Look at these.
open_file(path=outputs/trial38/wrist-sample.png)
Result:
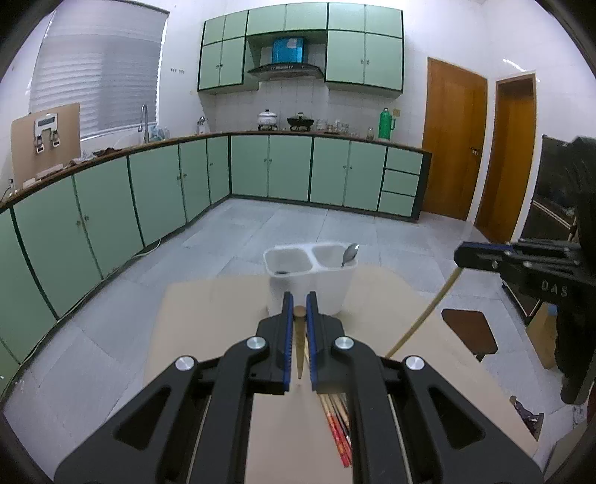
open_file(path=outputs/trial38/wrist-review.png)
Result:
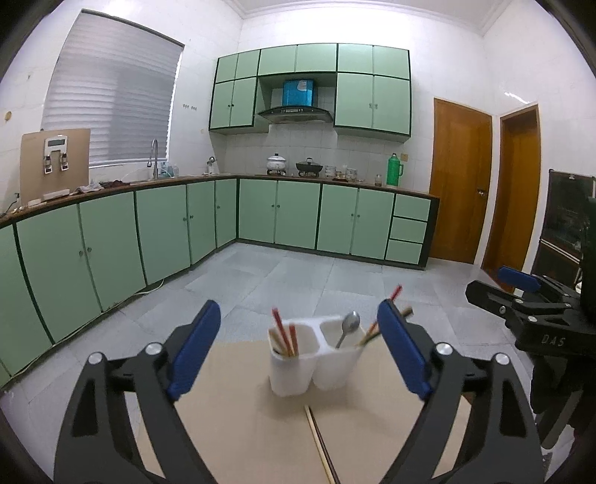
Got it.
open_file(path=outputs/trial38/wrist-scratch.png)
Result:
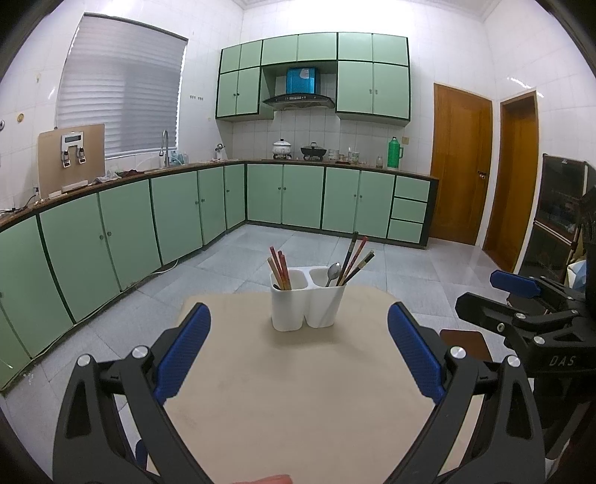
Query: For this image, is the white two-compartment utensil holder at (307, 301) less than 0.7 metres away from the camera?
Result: Yep
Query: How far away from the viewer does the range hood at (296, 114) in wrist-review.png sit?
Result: 2.14 metres
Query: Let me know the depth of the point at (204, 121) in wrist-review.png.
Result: 2.33 metres
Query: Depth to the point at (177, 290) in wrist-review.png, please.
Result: 1.49 metres
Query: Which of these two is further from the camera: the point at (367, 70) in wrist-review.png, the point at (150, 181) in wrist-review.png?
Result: The point at (367, 70) in wrist-review.png
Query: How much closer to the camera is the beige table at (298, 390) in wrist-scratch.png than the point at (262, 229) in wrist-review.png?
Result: 2.20 metres
